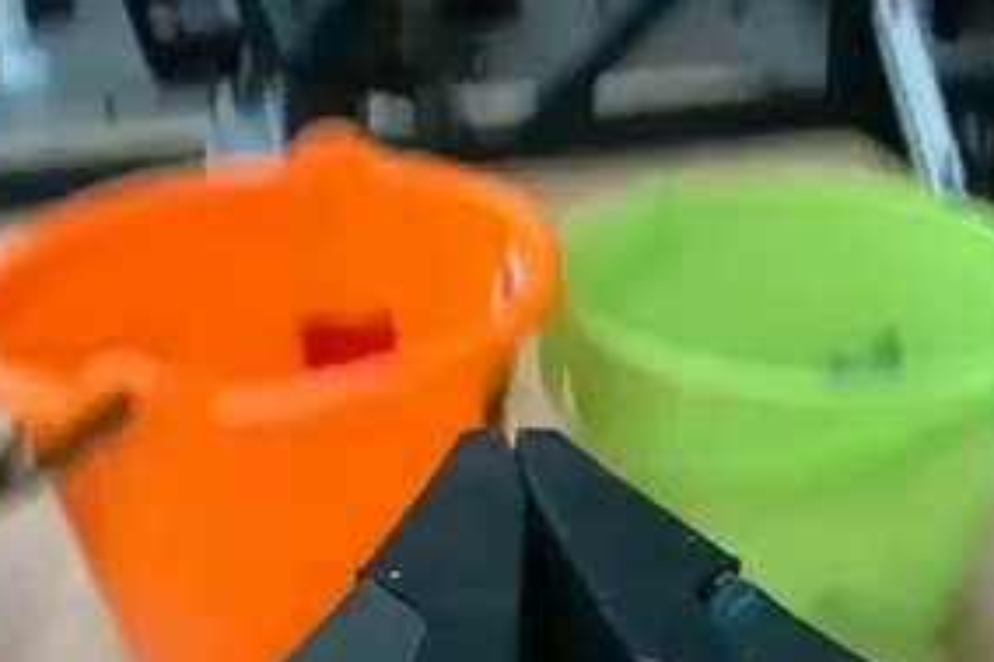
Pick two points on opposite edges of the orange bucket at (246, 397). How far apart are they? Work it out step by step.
Real span ≈ 15.7 cm
Edge pixels: (63, 503), (540, 210)
Span in pixels = sqrt((540 - 63)^2 + (503 - 210)^2) = 560 px
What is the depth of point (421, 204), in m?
0.377
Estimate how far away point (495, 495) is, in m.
0.090
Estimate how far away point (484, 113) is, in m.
0.783
